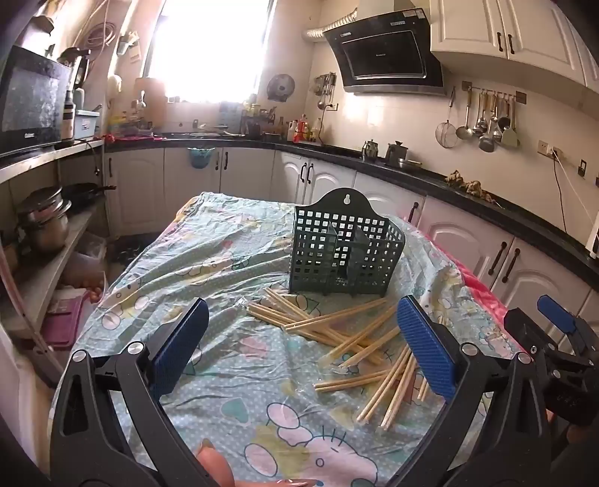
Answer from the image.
Need the farther of the spot at pixel 166,281 and the spot at pixel 341,229 from the camera. Answer in a sentence. The spot at pixel 341,229 is the farther one.
which is deeper the spot at pixel 267,304 or the spot at pixel 457,262
Tell me briefly. Farther: the spot at pixel 457,262
Which lies at the greater depth: the spot at pixel 361,407 or the spot at pixel 444,165? Answer in a sentence. The spot at pixel 444,165 is more distant.
